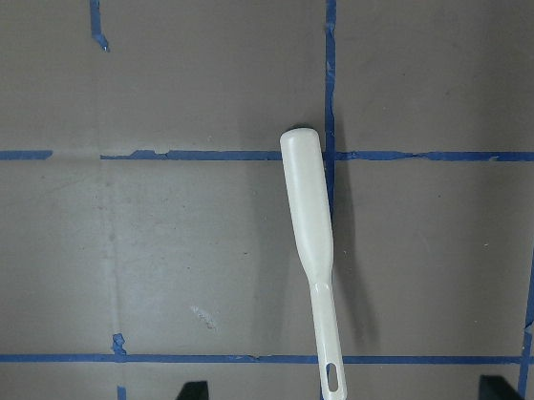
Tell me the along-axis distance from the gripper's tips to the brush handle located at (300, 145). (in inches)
11.6

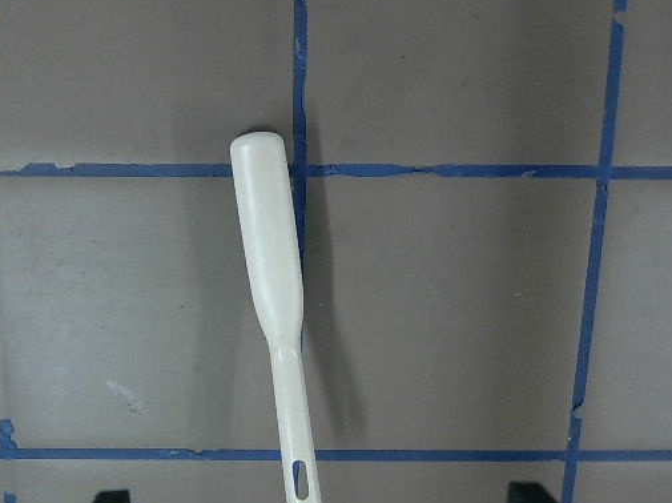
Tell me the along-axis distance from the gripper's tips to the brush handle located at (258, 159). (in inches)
11.6

